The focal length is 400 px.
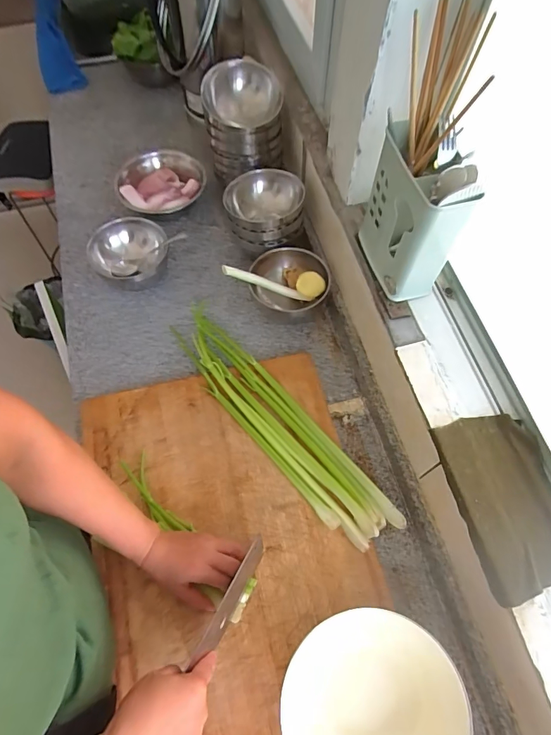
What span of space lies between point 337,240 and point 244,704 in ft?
2.385

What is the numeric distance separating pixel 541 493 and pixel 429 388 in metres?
0.178

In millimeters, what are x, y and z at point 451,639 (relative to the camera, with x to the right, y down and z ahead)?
(242, 375, 494)

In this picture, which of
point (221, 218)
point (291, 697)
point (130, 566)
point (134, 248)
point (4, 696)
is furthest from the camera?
point (221, 218)

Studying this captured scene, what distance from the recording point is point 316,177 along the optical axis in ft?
2.544

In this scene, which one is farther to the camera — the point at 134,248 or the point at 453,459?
the point at 134,248

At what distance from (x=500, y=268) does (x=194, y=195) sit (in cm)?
61.3

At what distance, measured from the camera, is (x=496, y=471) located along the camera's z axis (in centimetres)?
46.7

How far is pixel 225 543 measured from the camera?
19.72 inches

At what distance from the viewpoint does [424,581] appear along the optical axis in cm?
54.2

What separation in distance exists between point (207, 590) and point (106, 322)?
52.5cm

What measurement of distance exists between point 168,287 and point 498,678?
822 millimetres

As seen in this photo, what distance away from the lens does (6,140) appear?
1547mm

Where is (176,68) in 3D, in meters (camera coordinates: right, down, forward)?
(-0.208, -0.616, 0.967)

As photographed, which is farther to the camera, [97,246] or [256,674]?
[97,246]

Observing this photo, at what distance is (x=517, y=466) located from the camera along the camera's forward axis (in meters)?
0.467

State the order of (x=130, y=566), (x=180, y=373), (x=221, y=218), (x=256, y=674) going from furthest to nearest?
(x=221, y=218) → (x=180, y=373) → (x=130, y=566) → (x=256, y=674)

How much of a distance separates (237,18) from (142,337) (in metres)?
0.705

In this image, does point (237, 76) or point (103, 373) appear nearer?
point (103, 373)

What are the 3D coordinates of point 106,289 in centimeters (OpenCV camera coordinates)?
(-33.0, -14.0, 82.6)

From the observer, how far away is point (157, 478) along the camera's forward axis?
0.599 m

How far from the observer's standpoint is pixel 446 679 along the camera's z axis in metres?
0.395

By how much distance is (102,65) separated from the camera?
1.225m
